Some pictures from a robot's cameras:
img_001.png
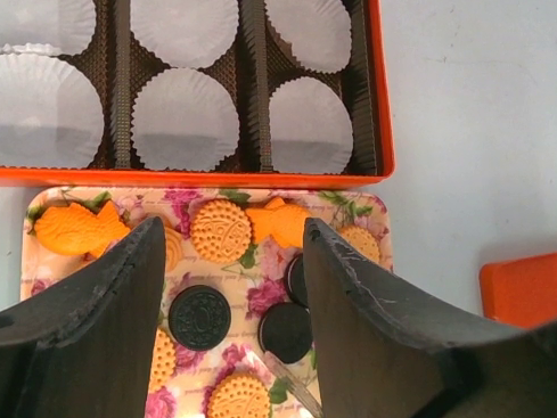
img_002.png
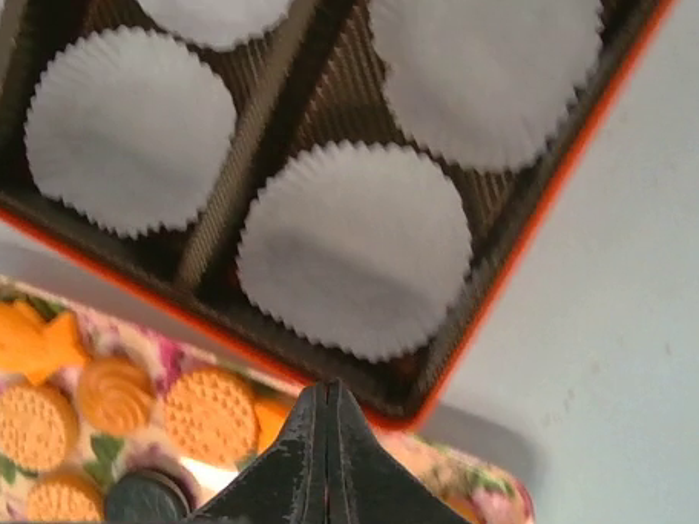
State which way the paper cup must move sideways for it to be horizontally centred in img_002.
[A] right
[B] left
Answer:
[A] right
